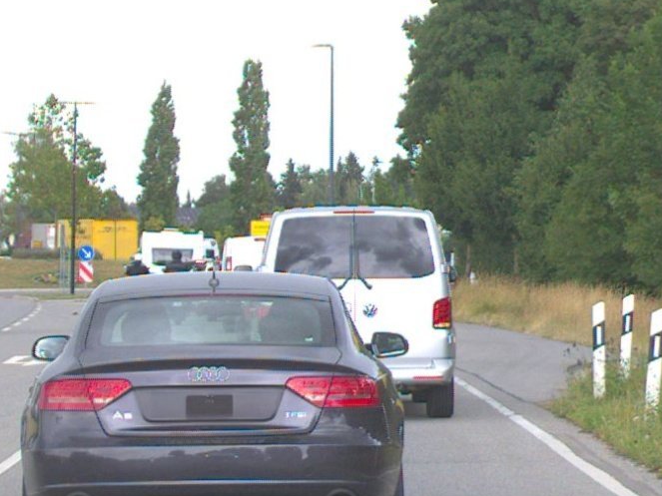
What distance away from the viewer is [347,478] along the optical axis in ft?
50.7

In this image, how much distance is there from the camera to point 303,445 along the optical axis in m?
15.5

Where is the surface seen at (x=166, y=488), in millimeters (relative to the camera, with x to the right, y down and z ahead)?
(-737, 1073, 15378)

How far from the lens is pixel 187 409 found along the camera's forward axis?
1557cm

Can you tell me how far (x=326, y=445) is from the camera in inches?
609

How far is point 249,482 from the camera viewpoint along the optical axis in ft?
50.2

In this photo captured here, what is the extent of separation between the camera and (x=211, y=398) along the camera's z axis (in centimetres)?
1533

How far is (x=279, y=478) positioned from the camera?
1537 centimetres

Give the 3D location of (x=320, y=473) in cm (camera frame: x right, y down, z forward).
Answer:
(-5, 101, 1542)

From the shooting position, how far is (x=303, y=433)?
1549 cm

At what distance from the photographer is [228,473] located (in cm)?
1535

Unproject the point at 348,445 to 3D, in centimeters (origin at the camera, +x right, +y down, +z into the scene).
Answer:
(8, 89, 1548)
